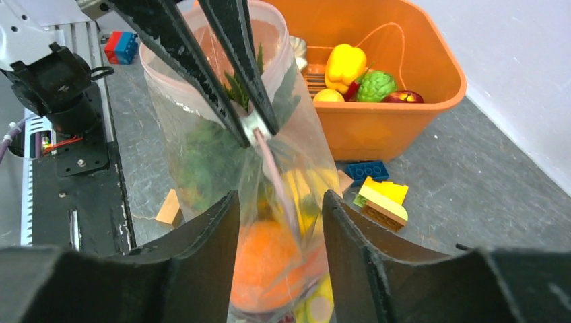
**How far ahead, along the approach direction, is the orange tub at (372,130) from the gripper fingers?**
8.1 inches

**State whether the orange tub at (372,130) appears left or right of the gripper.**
right

